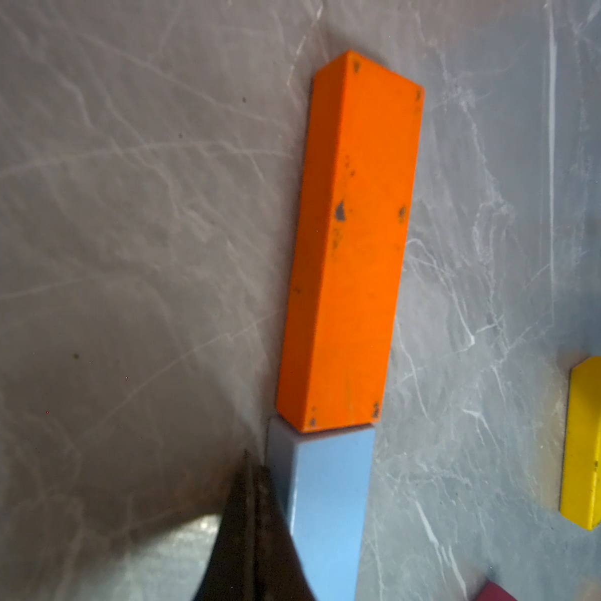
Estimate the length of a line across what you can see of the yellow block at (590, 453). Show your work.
True span: about 9.4 cm
Opposite edges: (584, 528), (600, 357)
Apparent span = sqrt((600 - 584)^2 + (528 - 357)^2) = 172 px
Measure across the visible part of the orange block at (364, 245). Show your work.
True span: about 3.1 cm
Opposite edges: (296, 238), (404, 250)
Apparent span = sqrt((404 - 296)^2 + (250 - 238)^2) = 109 px
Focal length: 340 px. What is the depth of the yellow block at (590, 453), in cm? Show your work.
Distance = focal length * true span / apparent span = 340 * 9.4 / 172 = 18.6 cm
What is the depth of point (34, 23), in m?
0.063
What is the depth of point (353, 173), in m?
0.083
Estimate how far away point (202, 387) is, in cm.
8.7
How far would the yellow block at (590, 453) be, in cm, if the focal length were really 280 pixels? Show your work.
Distance = focal length * true span / apparent span = 280 * 9.4 / 172 = 15.3 cm
